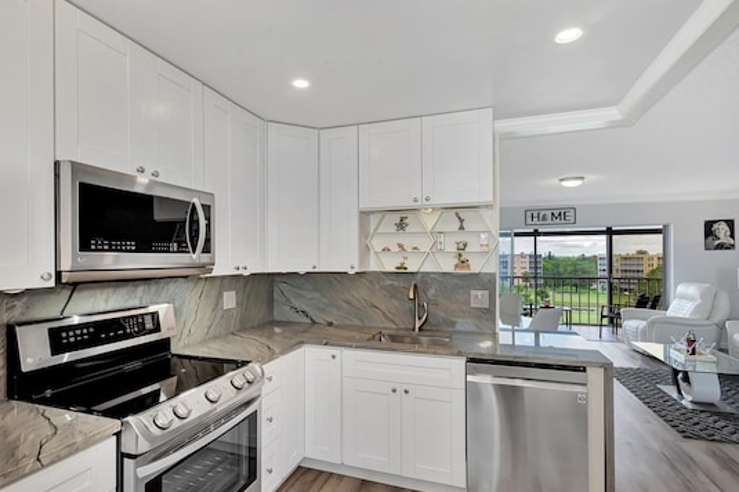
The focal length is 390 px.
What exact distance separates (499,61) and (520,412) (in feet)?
6.10

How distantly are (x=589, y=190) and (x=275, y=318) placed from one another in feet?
18.0

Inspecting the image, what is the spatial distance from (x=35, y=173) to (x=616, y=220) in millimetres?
8249

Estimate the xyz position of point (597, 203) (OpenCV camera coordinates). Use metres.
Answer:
(4.23, -0.77, 7.47)

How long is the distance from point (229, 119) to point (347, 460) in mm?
2290

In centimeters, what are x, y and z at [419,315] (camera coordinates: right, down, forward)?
(38, 54, 300)

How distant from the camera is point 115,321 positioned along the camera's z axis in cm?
182

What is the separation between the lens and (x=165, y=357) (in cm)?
208

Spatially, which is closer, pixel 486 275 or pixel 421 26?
pixel 421 26

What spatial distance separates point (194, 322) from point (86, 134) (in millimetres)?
1285

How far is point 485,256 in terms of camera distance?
289 cm

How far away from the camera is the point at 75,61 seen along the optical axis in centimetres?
149

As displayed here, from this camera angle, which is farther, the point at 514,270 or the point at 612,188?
the point at 514,270

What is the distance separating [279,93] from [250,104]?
0.26 metres

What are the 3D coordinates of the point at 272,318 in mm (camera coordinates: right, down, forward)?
(-835, 628, 3309)

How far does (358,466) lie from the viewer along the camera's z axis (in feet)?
8.06

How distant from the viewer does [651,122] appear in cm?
324

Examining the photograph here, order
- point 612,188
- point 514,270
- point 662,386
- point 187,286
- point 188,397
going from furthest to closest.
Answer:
point 514,270 > point 612,188 > point 662,386 > point 187,286 > point 188,397

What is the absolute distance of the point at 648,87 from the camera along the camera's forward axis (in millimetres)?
2206

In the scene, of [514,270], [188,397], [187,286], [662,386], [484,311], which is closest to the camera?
[188,397]

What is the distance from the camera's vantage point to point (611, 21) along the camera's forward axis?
67.2 inches

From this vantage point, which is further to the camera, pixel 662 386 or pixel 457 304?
pixel 662 386

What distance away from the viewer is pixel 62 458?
3.44 ft
